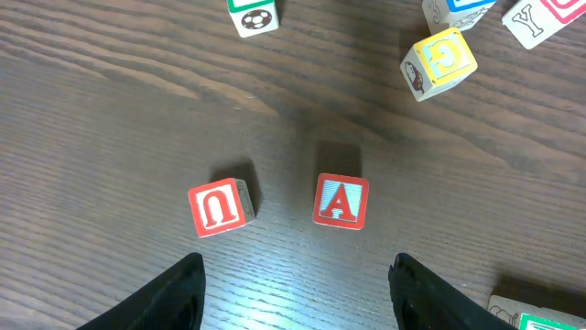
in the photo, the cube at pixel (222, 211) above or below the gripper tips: Above
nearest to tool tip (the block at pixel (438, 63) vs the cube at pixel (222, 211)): The cube
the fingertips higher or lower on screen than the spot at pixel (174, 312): Higher
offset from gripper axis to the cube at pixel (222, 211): Left 43 mm, then down 31 mm
